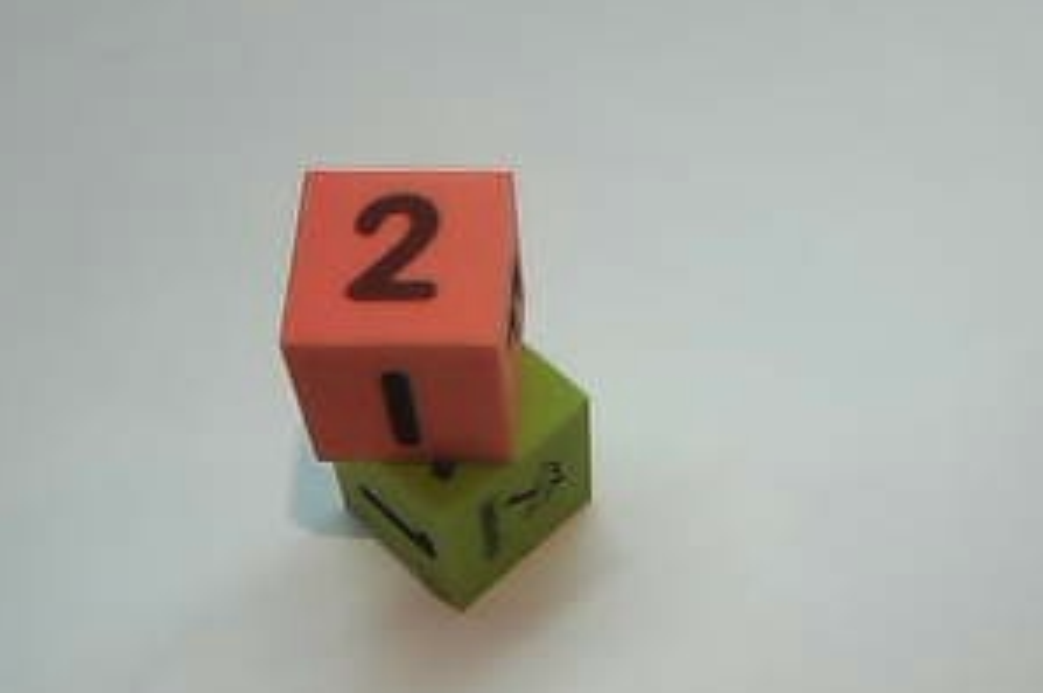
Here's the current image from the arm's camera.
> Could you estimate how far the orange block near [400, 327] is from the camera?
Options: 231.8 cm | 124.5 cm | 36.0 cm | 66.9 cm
36.0 cm
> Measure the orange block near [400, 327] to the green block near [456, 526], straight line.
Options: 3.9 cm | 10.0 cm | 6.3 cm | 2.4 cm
6.3 cm
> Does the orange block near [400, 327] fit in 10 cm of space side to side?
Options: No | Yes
Yes
